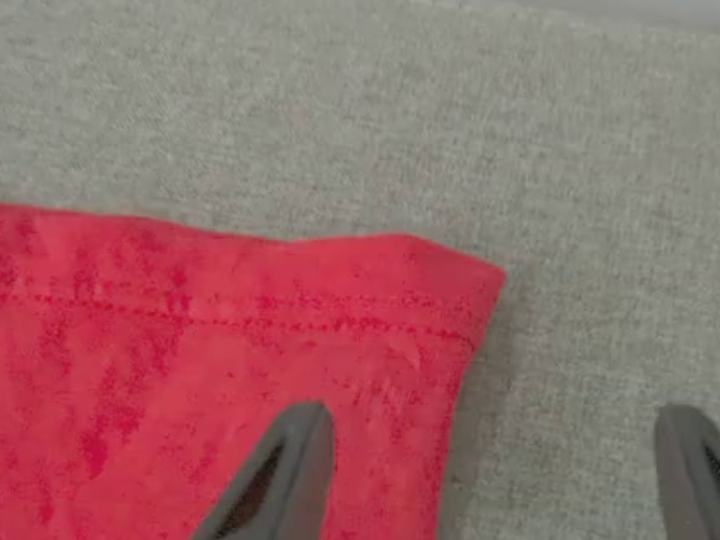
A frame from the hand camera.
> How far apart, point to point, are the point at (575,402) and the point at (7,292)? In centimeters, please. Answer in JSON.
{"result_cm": 11.4}
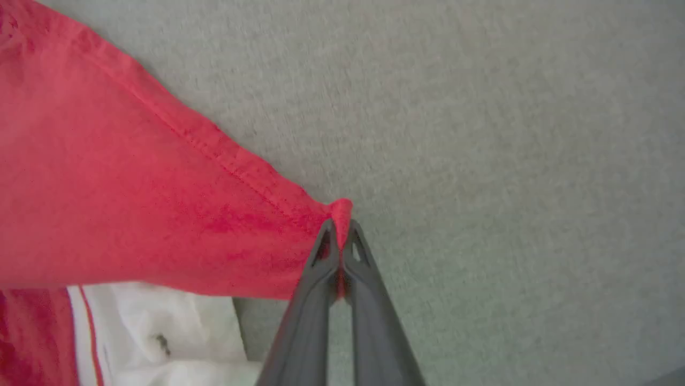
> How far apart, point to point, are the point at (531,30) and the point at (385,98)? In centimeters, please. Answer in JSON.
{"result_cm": 8.7}
